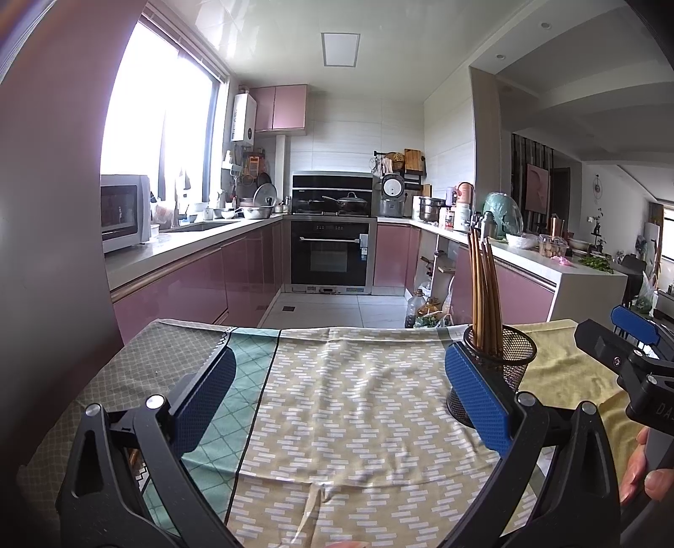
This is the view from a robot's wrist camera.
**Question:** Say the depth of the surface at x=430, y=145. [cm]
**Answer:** 260.0

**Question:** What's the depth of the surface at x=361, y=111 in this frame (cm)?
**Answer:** 265.5

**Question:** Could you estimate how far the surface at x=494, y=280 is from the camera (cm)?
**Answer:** 27.9

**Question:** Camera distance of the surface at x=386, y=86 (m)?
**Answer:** 2.291

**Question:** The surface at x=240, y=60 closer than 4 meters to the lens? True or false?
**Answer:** true

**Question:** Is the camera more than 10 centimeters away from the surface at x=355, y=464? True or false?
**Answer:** true

